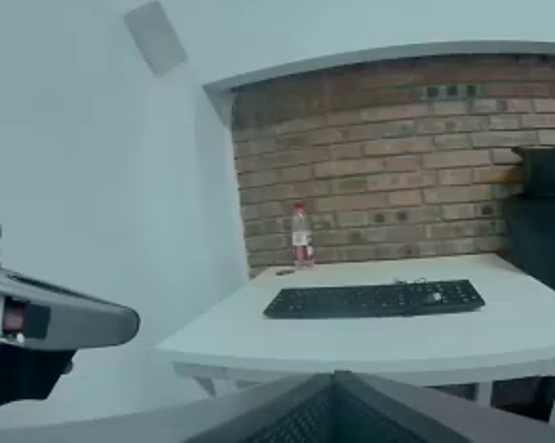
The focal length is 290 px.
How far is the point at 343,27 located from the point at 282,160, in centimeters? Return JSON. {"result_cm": 48}
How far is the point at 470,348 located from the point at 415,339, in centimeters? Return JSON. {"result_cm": 9}
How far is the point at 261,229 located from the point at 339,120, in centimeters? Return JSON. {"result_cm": 48}
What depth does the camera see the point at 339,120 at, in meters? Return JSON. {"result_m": 0.94}
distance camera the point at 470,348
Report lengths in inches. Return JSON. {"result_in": 13}
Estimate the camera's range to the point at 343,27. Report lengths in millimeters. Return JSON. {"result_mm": 756}
